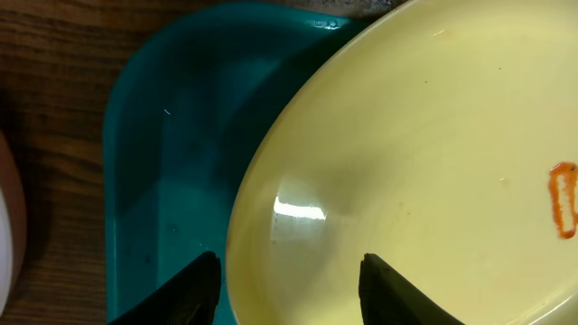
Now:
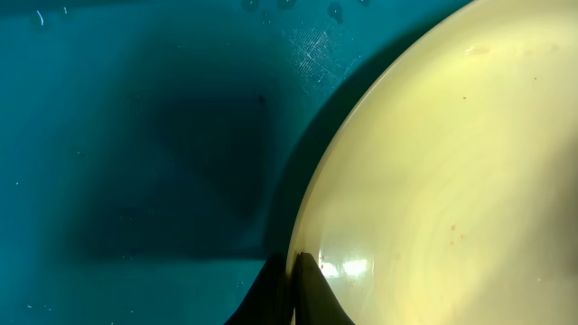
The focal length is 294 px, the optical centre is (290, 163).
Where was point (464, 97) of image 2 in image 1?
out of view
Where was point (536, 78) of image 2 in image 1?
out of view
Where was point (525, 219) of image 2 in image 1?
out of view
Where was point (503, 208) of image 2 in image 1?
out of view
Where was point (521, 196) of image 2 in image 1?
out of view
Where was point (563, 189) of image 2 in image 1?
out of view
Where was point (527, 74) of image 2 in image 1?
out of view
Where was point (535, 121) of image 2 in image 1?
out of view
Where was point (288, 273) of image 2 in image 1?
on the gripper
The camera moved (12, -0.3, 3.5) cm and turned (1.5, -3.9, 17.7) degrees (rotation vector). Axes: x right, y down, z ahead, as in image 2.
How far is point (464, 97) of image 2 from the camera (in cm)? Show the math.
In image 1: out of view, so can't triangulate
Depth: about 9.7 cm
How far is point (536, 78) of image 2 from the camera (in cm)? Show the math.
In image 1: out of view, so can't triangulate
Depth: about 9.9 cm
